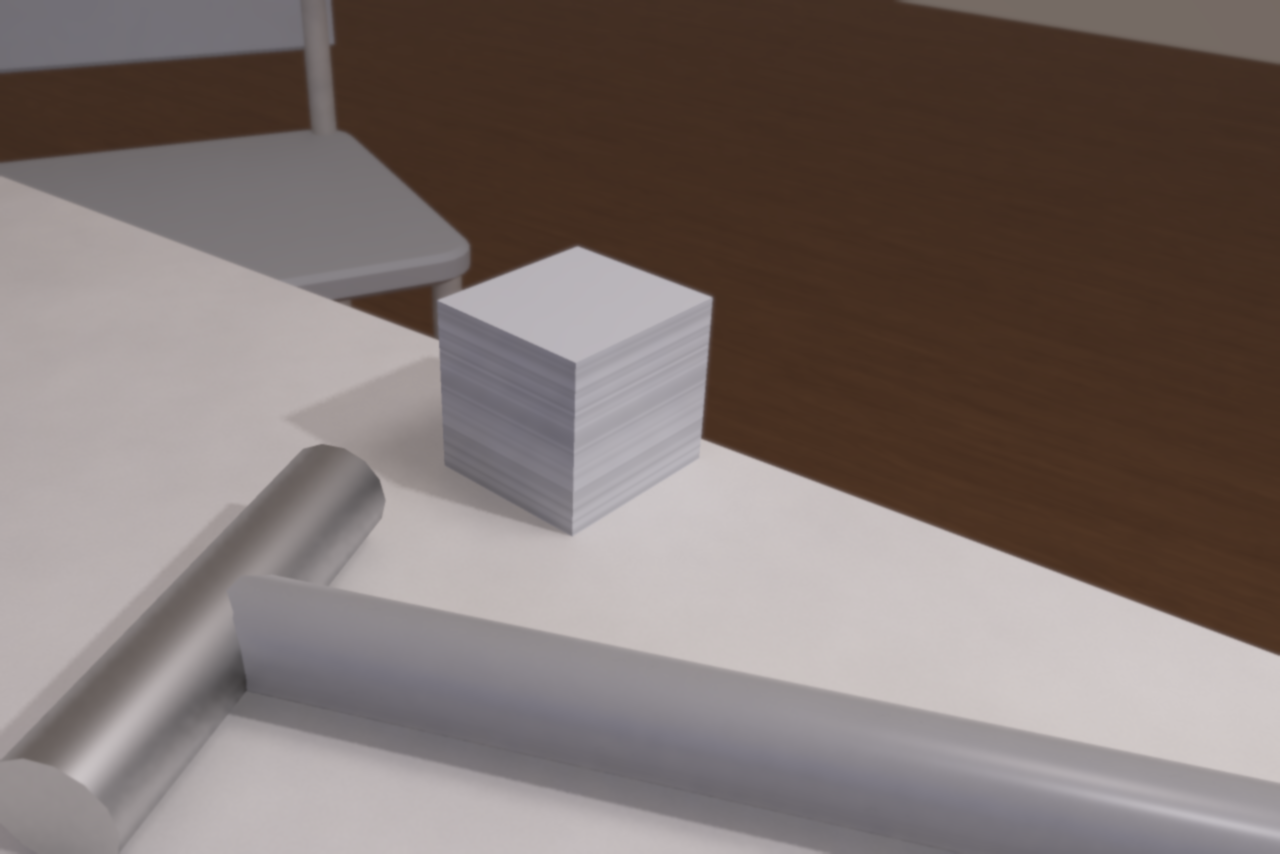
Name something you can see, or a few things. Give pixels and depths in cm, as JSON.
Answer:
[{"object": "block", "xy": [573, 384], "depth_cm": 29.4}]

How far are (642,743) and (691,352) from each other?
128 mm

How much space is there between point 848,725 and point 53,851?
0.148 meters

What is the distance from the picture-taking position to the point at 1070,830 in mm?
215

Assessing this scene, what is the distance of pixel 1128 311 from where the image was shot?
2.199 m

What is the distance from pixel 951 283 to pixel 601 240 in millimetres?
677

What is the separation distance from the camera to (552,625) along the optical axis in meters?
0.286

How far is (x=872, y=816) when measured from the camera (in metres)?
0.224

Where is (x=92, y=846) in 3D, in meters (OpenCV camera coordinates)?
(-0.098, 0.075, 0.217)

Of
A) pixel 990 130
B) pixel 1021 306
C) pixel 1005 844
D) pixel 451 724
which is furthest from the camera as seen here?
pixel 990 130

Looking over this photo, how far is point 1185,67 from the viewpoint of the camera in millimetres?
3869

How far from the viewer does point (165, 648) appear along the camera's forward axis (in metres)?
0.235

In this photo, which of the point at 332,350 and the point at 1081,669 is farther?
the point at 332,350

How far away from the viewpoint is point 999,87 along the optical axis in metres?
3.545

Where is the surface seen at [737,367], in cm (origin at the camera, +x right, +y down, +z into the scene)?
(15.6, -9.5, 194.0)

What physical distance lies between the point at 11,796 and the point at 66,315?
0.789ft

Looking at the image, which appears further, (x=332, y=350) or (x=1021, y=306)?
(x=1021, y=306)

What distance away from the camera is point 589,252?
0.351m
